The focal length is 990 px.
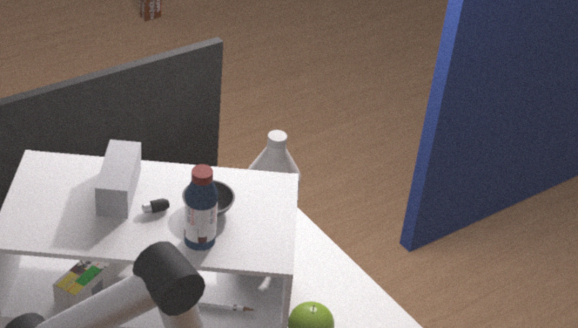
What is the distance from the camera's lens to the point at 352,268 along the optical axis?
5.897 ft

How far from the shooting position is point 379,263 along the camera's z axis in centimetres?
274.4

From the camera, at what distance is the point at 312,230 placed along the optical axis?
1.870 meters

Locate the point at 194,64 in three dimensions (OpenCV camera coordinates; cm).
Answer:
(-18.9, -19.8, 197.2)

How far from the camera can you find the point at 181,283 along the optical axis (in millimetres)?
1191

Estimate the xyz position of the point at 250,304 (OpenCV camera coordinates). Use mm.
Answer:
(-59, 214, 1502)

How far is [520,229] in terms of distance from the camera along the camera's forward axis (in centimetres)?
291.1

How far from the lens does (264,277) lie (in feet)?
5.090

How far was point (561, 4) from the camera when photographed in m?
2.556

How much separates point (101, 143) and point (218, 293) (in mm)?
551

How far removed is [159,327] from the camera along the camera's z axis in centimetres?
145.0

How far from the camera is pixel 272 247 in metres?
1.408

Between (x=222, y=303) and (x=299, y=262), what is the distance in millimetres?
323

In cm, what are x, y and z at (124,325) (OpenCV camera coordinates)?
(-24.1, 23.8, 144.7)

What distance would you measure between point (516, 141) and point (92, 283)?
5.404 ft

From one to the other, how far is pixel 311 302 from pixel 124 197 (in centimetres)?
39.3
